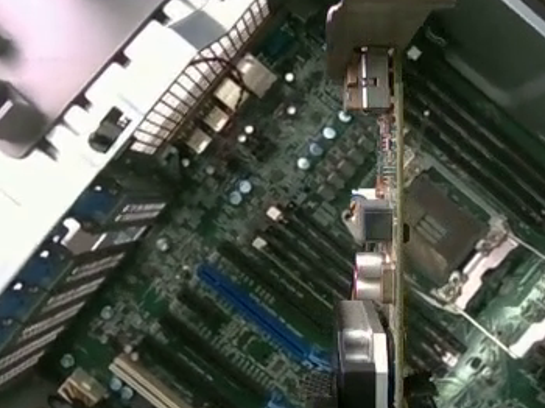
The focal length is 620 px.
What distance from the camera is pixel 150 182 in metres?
0.360

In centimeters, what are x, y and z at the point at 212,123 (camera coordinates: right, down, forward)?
(-3.7, -5.0, 39.3)

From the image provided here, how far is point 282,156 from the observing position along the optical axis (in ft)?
1.326

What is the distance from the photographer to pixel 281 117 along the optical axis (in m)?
0.404

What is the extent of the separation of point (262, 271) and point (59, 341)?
0.464 feet

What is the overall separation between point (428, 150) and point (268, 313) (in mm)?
150

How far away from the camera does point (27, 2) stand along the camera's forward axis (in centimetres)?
43.2

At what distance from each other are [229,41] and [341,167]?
10.9 cm

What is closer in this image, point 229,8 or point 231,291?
point 229,8

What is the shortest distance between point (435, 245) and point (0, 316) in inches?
10.02

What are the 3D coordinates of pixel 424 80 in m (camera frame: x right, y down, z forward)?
(0.100, -0.081, 0.395)

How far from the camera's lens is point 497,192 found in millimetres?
393

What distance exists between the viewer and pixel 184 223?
1.346 ft

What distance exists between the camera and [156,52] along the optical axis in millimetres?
260

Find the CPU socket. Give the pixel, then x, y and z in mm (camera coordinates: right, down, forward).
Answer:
(453,225), at (120, 14, 395)

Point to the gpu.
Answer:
(376,295)

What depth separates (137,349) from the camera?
41.2cm

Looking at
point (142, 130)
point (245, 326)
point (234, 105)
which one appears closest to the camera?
point (142, 130)

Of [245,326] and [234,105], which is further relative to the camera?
[245,326]
